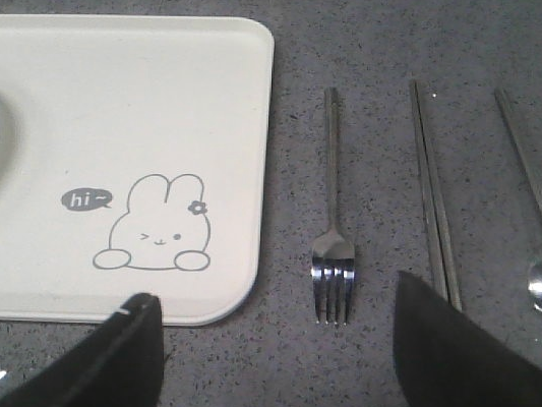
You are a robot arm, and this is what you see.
true distance the long straight knife at (432, 201) to the fork at (332, 232) - 66 millimeters
how much farther point (274, 60) is than the fork at (332, 232) - 94 millimeters
distant one of point (521, 101), the long straight knife at (432, 201) - Point (521, 101)
sensor-to-point (478, 192) distance - 313 millimeters
